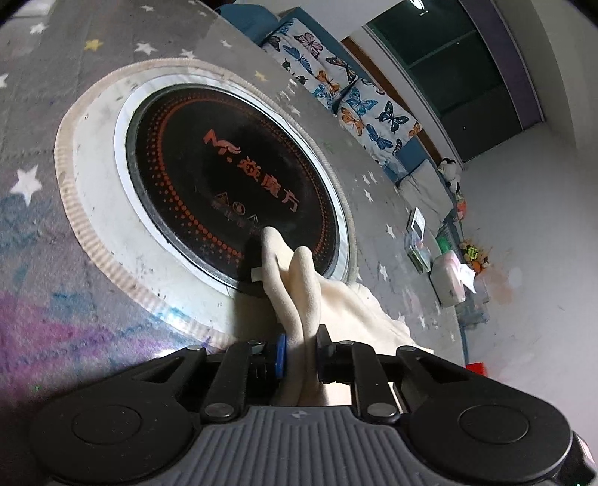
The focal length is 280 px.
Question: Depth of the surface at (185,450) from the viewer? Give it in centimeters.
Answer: The depth is 4.5 centimeters.

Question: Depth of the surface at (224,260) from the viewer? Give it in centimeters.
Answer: The depth is 18.1 centimeters.

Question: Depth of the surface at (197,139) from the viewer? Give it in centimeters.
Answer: The depth is 20.4 centimeters.

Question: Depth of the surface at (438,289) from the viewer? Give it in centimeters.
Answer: The depth is 52.4 centimeters.

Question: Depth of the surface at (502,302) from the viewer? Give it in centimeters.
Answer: The depth is 185.8 centimeters.

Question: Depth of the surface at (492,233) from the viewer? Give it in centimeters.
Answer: The depth is 221.3 centimeters.

